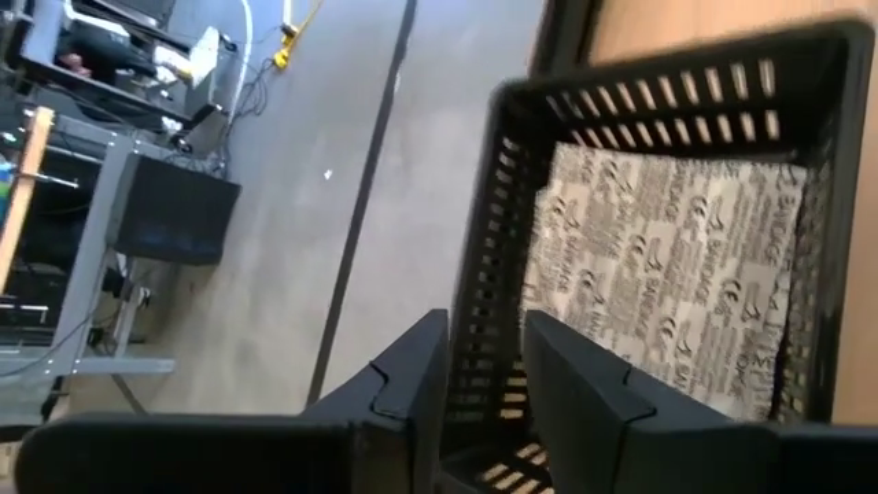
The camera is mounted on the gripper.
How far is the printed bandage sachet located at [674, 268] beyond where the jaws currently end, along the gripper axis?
around 5.1 centimeters

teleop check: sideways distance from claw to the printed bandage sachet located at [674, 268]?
right by 7.3 centimeters

